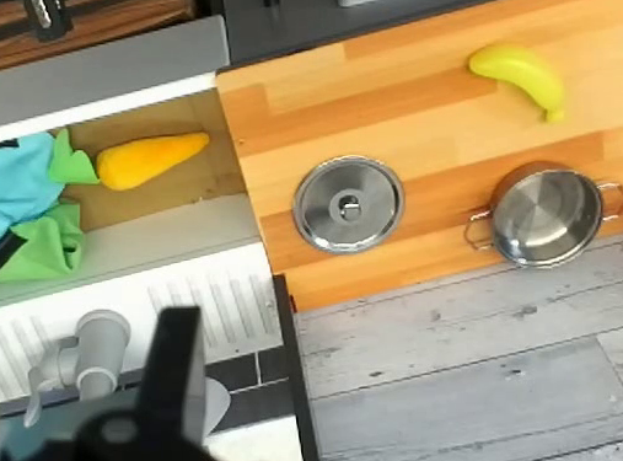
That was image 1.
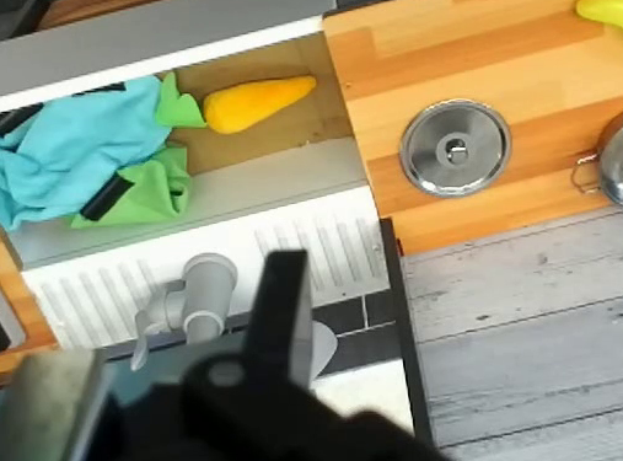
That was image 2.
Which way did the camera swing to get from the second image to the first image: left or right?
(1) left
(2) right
2
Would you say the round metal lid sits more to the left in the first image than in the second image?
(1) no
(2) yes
2
